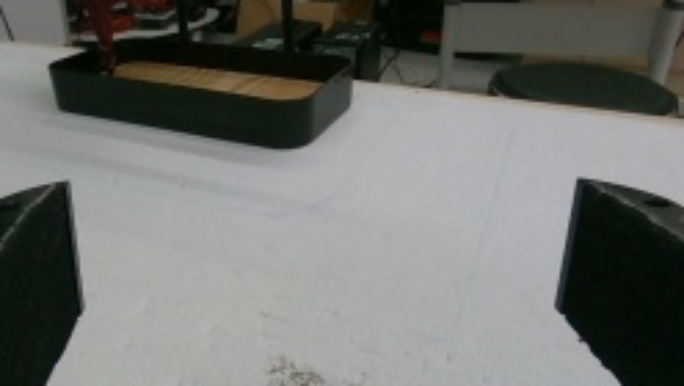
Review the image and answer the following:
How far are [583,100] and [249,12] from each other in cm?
192.6

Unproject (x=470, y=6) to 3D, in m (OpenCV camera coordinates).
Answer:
(0.362, -0.539, 1.800)

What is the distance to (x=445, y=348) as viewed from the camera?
0.681 feet

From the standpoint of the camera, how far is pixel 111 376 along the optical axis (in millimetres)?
186

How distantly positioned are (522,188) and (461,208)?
0.039 m

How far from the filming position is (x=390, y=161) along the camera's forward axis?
13.29 inches

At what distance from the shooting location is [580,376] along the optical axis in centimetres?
20.1

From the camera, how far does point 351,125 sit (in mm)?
383

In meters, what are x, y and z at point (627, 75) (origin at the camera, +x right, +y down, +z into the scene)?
(0.532, -0.222, 1.218)

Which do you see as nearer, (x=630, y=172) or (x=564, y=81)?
(x=630, y=172)

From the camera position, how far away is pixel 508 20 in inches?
71.59

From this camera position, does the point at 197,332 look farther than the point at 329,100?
No

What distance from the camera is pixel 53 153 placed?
0.336 m

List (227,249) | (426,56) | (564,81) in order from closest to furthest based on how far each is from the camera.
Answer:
(227,249), (564,81), (426,56)

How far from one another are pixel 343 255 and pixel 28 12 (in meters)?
1.963

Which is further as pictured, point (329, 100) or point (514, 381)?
point (329, 100)

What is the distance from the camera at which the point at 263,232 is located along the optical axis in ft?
0.878

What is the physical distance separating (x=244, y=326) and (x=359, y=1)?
2.676m

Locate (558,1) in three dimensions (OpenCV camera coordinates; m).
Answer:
(0.820, -0.740, 2.442)

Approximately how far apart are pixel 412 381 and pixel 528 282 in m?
0.074

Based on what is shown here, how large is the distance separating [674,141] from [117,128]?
333 millimetres

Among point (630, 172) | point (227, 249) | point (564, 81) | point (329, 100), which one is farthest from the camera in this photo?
point (564, 81)

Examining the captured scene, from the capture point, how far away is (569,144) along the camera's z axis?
364mm
